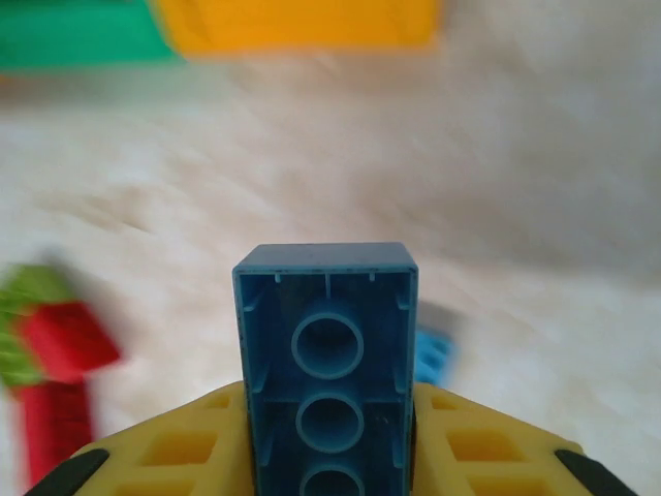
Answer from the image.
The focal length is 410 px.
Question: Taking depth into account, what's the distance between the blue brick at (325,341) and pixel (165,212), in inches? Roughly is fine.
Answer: 7

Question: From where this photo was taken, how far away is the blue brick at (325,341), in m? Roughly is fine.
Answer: 0.09

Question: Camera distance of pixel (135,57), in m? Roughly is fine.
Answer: 0.20

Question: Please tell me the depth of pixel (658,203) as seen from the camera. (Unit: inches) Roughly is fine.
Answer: 7

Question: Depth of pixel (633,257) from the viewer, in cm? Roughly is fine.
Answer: 17

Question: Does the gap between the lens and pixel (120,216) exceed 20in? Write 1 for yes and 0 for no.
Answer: 0

